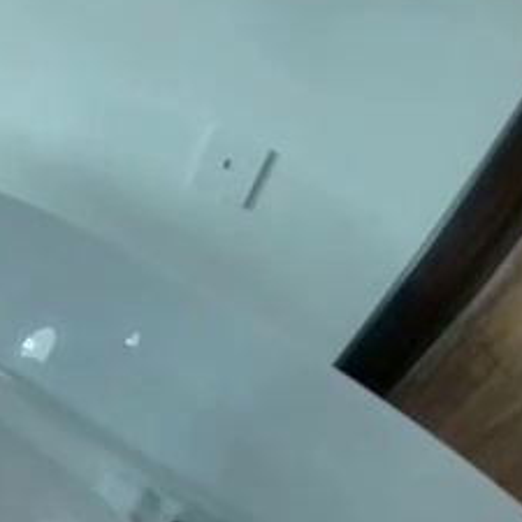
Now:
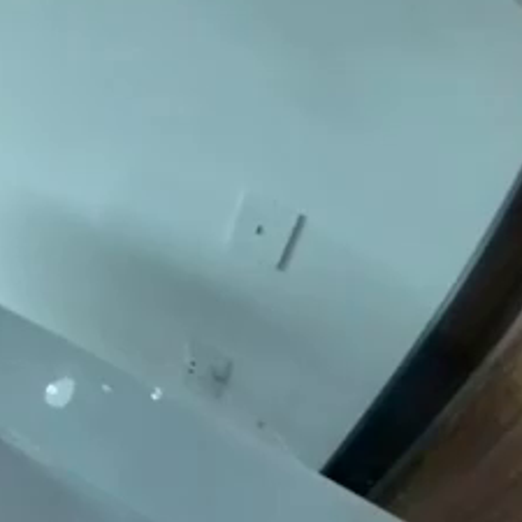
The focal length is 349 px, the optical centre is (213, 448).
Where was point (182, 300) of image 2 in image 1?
[142, 238]
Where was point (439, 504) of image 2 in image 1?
hidden
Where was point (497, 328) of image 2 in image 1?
[472, 283]
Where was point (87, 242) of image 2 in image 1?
[44, 175]
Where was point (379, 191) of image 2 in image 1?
[357, 131]
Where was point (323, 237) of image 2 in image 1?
[295, 176]
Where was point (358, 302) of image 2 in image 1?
[328, 247]
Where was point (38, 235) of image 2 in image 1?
out of view
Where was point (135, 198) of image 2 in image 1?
[98, 128]
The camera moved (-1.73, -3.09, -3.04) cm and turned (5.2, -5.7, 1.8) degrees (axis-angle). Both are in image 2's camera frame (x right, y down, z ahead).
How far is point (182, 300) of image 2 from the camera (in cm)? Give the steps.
Match in image 1: (142, 238)
Lens distortion: too large to triangulate
Estimated depth ≈ 58.0 cm
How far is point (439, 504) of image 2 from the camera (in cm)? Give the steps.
Match in image 1: hidden, so can't triangulate
Estimated depth ≈ 39.1 cm
